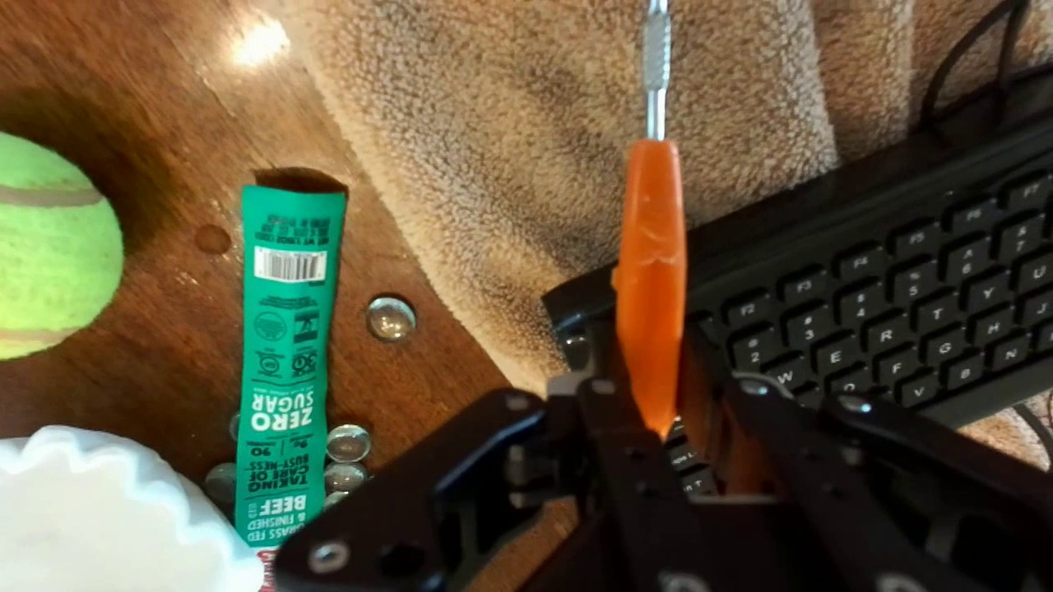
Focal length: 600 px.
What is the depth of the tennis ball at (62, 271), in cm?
16.5
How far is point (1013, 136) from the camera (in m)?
0.181
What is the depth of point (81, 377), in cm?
22.7
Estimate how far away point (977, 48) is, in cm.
19.3
